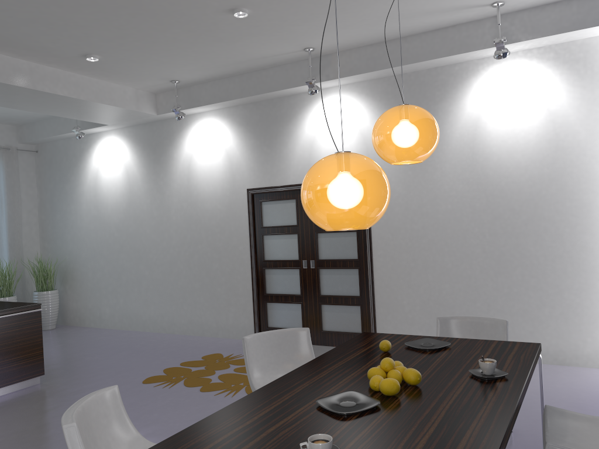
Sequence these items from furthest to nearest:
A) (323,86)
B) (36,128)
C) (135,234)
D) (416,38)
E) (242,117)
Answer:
(36,128) > (135,234) > (242,117) > (323,86) > (416,38)

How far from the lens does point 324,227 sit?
2.02 m

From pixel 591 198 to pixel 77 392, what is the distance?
538cm

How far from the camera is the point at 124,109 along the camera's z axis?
6936mm

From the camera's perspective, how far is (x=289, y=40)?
550 cm

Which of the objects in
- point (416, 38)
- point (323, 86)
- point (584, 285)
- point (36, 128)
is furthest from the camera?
point (36, 128)

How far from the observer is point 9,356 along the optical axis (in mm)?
5193

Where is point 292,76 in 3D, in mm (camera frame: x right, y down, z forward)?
(-81, -1794, 6275)

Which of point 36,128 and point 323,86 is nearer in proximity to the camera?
point 323,86

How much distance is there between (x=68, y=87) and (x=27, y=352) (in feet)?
9.98

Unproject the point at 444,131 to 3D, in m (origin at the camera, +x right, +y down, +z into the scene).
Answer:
(1.60, -1.02, 5.69)

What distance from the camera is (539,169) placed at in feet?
17.2

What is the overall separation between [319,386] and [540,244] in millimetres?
3684

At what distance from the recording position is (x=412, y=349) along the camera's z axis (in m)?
3.05

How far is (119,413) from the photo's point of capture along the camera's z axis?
8.39 ft

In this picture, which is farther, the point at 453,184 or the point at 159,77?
the point at 159,77

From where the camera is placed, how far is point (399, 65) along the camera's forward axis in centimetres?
561

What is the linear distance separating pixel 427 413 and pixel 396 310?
4019mm

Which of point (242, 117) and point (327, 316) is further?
point (242, 117)

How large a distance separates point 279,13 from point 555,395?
413 cm

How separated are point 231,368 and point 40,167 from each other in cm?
580

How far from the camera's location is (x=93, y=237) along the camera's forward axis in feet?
28.1

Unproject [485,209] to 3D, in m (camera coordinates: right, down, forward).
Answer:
(1.97, -0.16, 5.51)
